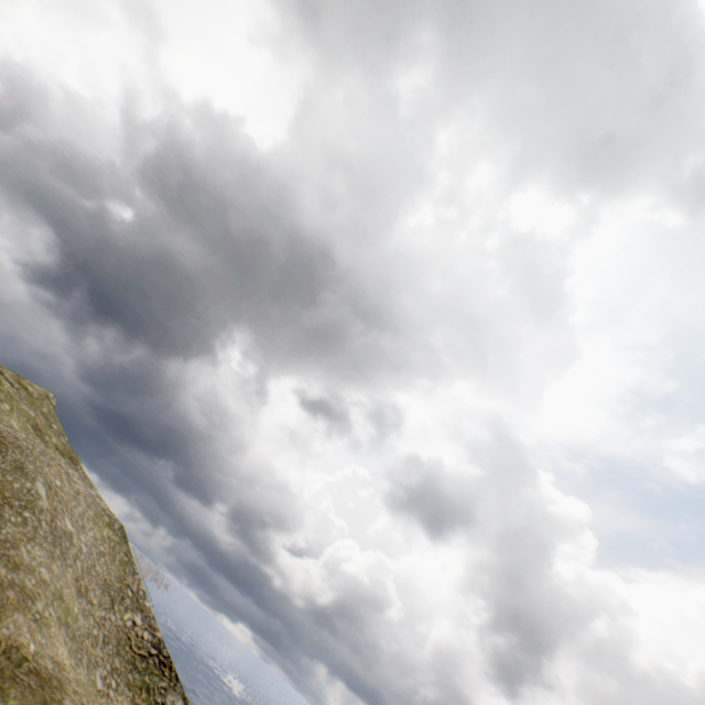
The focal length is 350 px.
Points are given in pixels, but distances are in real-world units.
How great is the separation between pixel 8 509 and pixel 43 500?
4324 mm

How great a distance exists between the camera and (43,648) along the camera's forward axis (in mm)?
18594

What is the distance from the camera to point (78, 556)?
101ft

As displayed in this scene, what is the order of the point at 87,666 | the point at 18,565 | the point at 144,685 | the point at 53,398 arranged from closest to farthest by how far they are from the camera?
1. the point at 18,565
2. the point at 87,666
3. the point at 144,685
4. the point at 53,398

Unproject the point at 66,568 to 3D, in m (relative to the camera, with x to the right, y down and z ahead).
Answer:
(-22.26, 16.86, 27.45)

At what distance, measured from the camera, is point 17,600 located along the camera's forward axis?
1941 centimetres

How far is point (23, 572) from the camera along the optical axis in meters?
21.5

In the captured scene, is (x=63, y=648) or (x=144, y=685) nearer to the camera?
(x=63, y=648)

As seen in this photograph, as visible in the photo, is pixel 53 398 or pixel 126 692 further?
pixel 53 398

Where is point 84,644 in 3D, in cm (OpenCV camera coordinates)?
(-1993, 2173, 2619)

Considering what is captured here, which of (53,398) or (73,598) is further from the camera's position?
(53,398)

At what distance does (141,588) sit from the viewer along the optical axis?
129 feet

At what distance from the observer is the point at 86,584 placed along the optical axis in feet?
99.7

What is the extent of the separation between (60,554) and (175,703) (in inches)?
717

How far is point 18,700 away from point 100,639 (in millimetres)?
18607

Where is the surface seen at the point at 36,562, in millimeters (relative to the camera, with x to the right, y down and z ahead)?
(-20844, 13860, 23281)

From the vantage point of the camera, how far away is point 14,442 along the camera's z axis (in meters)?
29.8

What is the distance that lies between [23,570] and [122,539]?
24.0 metres

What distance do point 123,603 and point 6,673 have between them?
79.2ft

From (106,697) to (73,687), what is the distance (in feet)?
43.8

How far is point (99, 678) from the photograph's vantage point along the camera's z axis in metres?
27.1

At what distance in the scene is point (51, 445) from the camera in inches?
1813

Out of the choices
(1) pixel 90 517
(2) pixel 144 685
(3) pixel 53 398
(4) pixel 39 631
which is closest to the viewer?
(4) pixel 39 631
